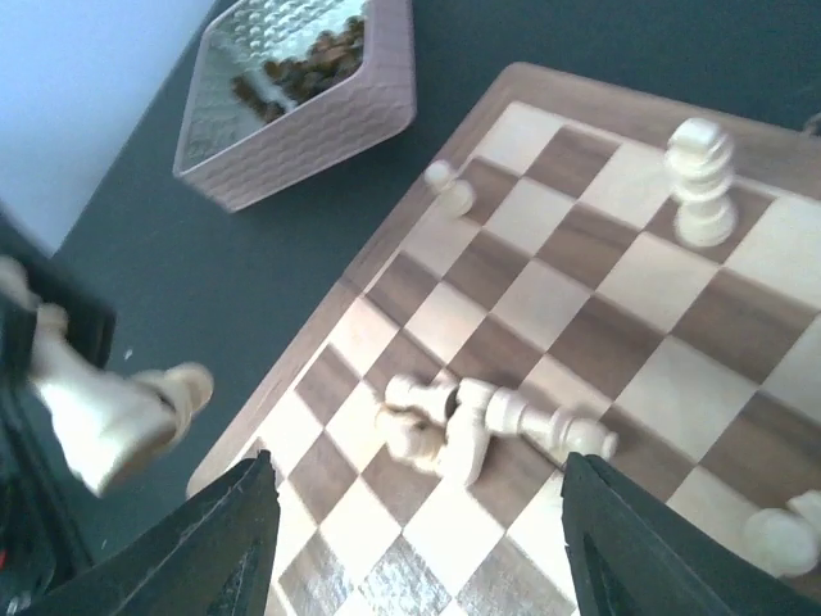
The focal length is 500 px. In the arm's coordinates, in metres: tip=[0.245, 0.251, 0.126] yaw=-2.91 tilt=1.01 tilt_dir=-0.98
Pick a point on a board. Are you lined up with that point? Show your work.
Board: pixel (562, 295)
Where the gripper would land if it went straight down: (555, 517)
Offset right in the picture: about 0.013 m
Offset up in the picture: about 0.080 m
Picture right, in the arm's axes = (cos(yaw), sin(yaw)) = (cos(-2.91), sin(-2.91)) = (-0.973, -0.230)
Picture up, in the arm's axes = (-sin(yaw), cos(yaw)) = (0.230, -0.973)
Move = offset right * picture right + offset up * picture up = 0.013 * (-0.973, -0.230) + 0.080 * (0.230, -0.973) = (0.006, -0.081) m
Goal = tip + move = (0.245, 0.251) + (0.006, -0.081) = (0.251, 0.170) m
Length of the move = sqrt(0.006^2 + (-0.081)^2) = 0.081 m
Lined up (within 0.02 m)? 0.081 >= 0.02, so no
